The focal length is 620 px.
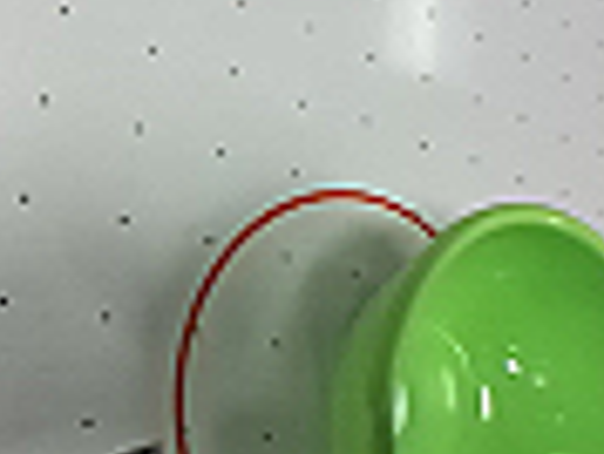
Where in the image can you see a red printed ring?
[234,315]

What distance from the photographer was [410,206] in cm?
21.8

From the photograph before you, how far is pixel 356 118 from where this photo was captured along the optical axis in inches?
8.28

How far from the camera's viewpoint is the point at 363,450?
14.2cm

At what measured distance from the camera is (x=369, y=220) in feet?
0.681

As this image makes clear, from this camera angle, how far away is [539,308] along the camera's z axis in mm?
205

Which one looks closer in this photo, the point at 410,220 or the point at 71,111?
the point at 71,111

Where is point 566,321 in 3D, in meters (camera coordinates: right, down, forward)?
(0.082, 0.030, 0.203)

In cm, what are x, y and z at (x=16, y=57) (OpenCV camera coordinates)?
(-7.3, -4.4, 15.1)

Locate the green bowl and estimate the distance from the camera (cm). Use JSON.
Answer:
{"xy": [525, 376], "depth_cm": 21.1}

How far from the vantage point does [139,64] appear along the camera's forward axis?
0.169 meters

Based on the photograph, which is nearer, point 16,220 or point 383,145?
point 16,220

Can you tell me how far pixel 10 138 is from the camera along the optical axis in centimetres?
14.7

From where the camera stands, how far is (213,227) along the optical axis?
0.576 ft

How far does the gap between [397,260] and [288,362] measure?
0.054 metres

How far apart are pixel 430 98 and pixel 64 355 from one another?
0.513 ft

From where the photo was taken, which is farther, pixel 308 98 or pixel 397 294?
pixel 308 98

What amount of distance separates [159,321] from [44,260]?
0.112 feet

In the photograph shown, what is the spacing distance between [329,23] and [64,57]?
0.301 ft
